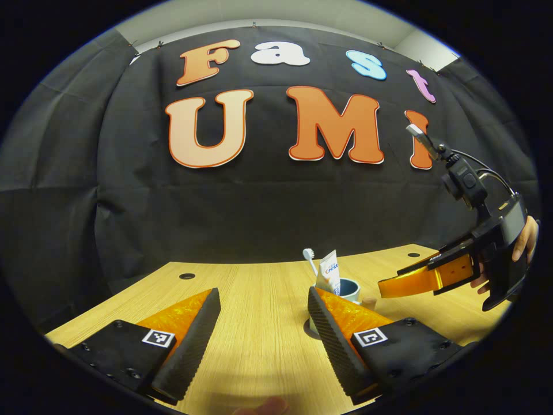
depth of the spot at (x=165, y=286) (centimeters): 43
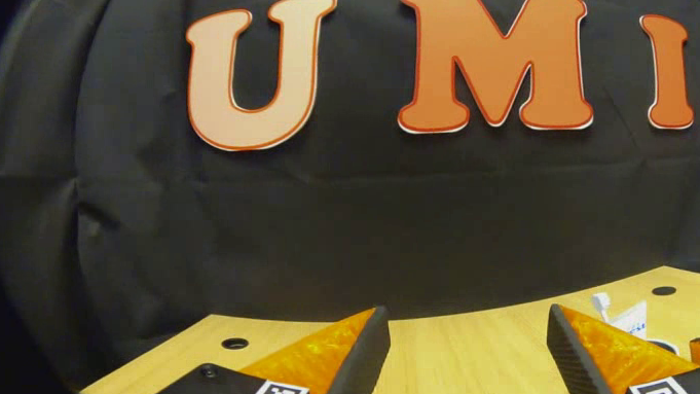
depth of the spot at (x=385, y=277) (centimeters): 59
